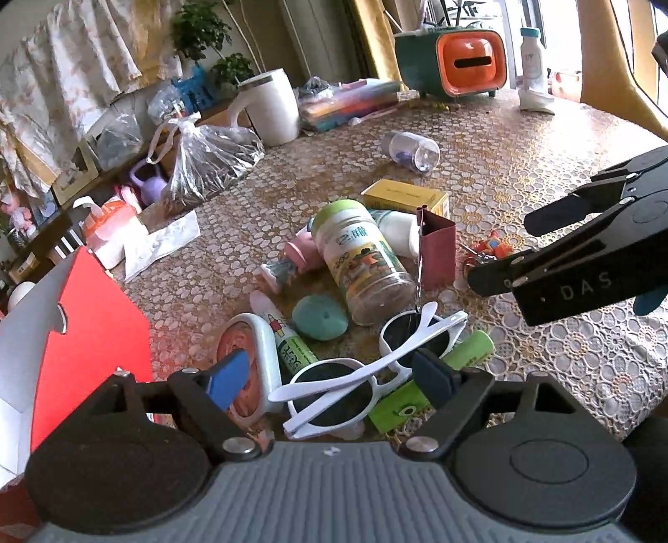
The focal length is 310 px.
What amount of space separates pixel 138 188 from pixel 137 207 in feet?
0.34

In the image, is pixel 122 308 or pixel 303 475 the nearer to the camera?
pixel 303 475

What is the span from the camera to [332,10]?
1114mm

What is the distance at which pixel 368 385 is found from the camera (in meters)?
0.16

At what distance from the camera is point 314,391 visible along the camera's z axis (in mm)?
141

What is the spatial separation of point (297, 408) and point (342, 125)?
50.9cm

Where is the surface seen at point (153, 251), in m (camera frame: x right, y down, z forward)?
(-0.243, -0.037, 0.381)

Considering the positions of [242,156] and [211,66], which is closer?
[242,156]

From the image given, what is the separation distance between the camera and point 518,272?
0.12 meters

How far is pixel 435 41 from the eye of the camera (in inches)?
15.40

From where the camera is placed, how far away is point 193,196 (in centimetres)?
44.0

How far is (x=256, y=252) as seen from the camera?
1.008 feet

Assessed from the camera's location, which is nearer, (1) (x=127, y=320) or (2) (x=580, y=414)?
(2) (x=580, y=414)

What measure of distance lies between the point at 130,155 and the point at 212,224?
4.240ft

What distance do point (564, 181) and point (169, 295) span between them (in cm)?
44.3

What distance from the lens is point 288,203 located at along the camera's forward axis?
14.23 inches

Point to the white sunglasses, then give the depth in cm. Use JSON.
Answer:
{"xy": [368, 366], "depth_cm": 14.8}

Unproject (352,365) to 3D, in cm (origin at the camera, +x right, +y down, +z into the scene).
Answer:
(1.2, 4.7, 16.4)
